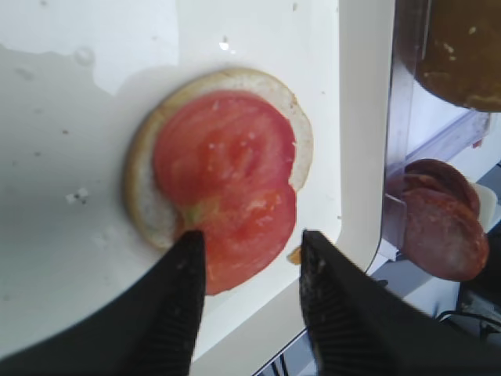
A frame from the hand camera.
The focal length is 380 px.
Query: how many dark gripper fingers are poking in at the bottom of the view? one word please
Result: two
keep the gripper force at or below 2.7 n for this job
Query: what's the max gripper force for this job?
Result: 2.7 n
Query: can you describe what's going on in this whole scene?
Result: a dark two-fingered gripper is over a pale surface where red, tomato-like slices sit on a round, light-coloured base. off to the right there are containers, one with brownish round items and another with dark red pieces. the picture is a bit blurry and tilted.
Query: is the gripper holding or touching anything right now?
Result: nothing that i can clearly see
Query: sideways move needed to align with the tray located at (x=364, y=117) in mm?
Result: 59 mm right.
